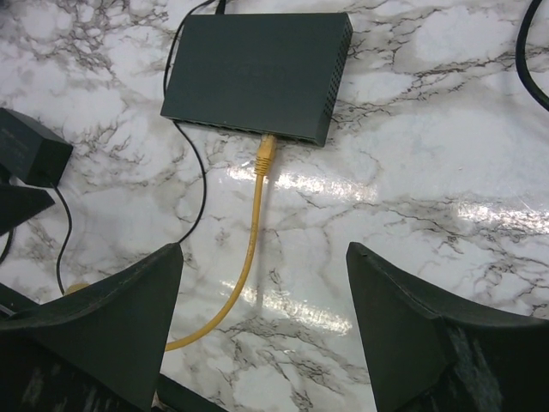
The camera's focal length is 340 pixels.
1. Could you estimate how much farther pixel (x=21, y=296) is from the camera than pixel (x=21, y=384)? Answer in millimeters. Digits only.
353
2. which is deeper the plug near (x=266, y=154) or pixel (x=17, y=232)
pixel (x=17, y=232)
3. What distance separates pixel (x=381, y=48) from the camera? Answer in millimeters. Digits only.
265
